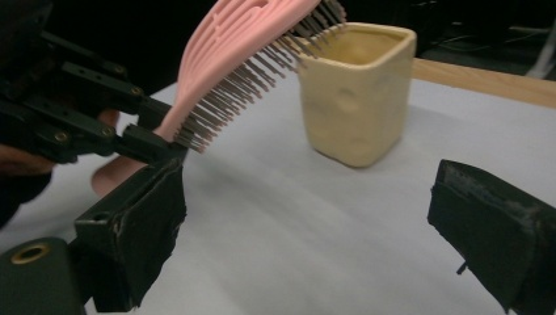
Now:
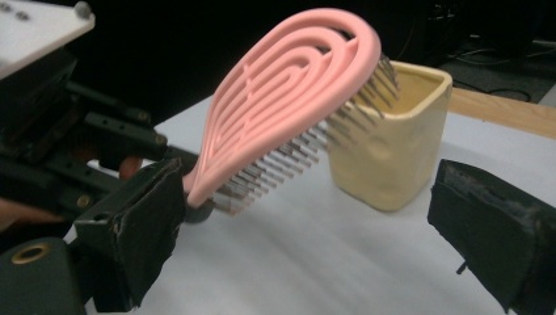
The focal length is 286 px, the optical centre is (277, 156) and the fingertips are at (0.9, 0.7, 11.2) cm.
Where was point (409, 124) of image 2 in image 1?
[372, 73]
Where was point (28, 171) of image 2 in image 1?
[7, 105]
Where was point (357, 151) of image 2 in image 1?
[327, 107]
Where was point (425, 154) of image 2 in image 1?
[391, 107]
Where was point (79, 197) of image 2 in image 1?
[57, 133]
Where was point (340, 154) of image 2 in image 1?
[313, 113]
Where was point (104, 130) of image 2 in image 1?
[81, 78]
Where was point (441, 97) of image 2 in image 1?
[404, 52]
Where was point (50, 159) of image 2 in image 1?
[28, 98]
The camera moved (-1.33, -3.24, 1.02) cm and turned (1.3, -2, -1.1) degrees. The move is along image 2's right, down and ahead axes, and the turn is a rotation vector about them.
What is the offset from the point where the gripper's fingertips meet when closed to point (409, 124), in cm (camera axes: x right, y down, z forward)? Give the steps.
In image 1: (372, 73)
Lens distortion: small
With the camera's turn undone = (372, 73) rotated by (-1.3, 2, 1.1) degrees = (384, 81)
Disparity in y = 81 - 124 = -43 px
Pixels from centre = 81 - 156 = -75 px
Depth = (focal length * move down - pixels from centre * move ahead) / disparity = (286 * (-3.24) - (-75) * 1.02) / (-43) = (-926.64 - (-76.5)) / (-43) = -850.14 / (-43) = 19.8 cm
Right of the camera = (x - centre x) * depth / focal length = (409 - 277) * 19.8 / 286 = 9.1 cm
Down from the camera = (y - centre y) * depth / focal length = (124 - 156) * 19.8 / 286 = -2.2 cm
Offset = (right, down, depth) - fingertips = (9.1, -2.2, 19.8) - (0.9, 0.7, 11.2) = (8.2, -2.9, 8.6) cm
Between the fingers? no
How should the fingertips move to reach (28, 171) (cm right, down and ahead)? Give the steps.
In image 1: (7, 105)
Lens distortion: small
With the camera's turn undone = (7, 105) rotated by (-1.3, 2, 1.1) degrees = (27, 108)
Disparity in y = 108 - 171 = -63 px
Pixels from centre = 108 - 156 = -48 px
Depth = (focal length * move down - pixels from centre * move ahead) / disparity = (286 * (-3.24) - (-48) * 1.02) / (-63) = (-926.64 - (-48.96)) / (-63) = -877.68 / (-63) = 13.9 cm
Right of the camera ~ -12.3 cm
Down from the camera ~ 0.7 cm
Offset = (right, down, depth) - fingertips = (-12.3, 0.7, 13.9) - (0.9, 0.7, 11.2) = (-13.2, 0.0, 2.7) cm
Between the fingers? no
